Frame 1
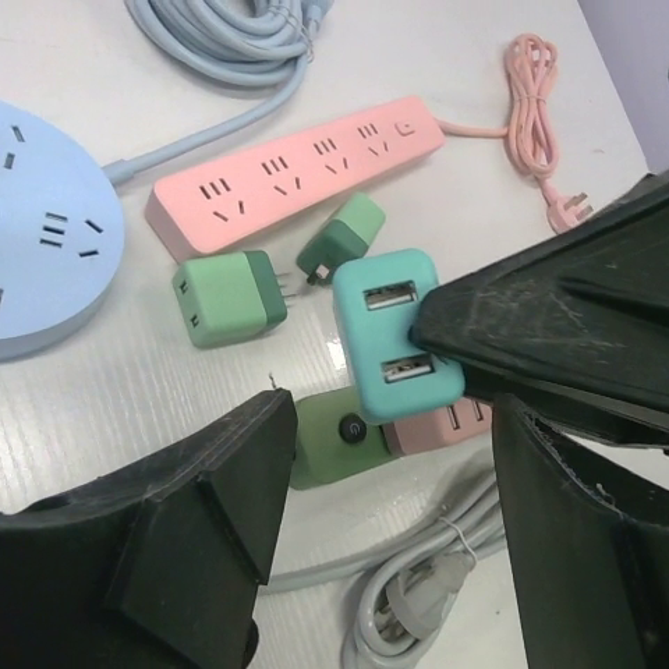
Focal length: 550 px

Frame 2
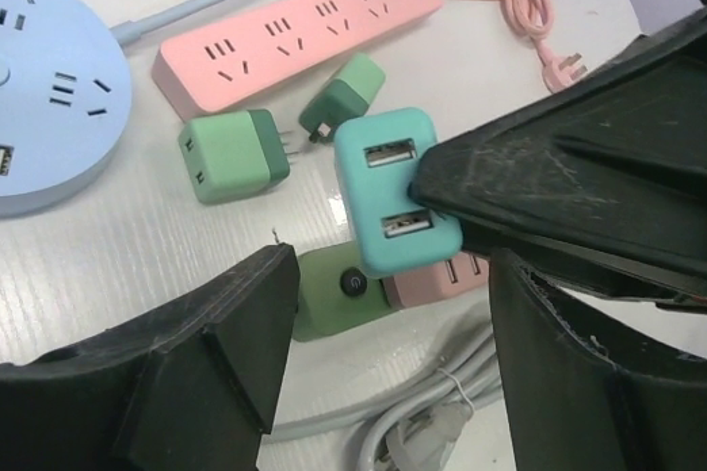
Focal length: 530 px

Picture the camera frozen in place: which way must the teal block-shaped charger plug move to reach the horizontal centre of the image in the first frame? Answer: right
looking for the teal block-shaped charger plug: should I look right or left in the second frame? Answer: left
